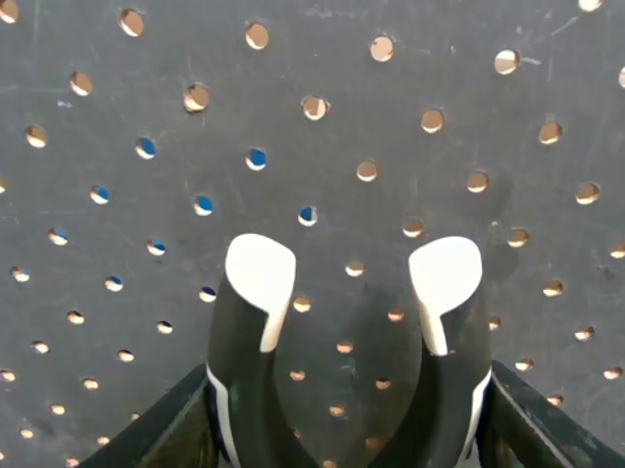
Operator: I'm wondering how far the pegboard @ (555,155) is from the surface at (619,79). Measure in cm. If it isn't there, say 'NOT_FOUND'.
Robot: 1.9 cm
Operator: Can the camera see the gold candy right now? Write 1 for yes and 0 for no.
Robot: 0
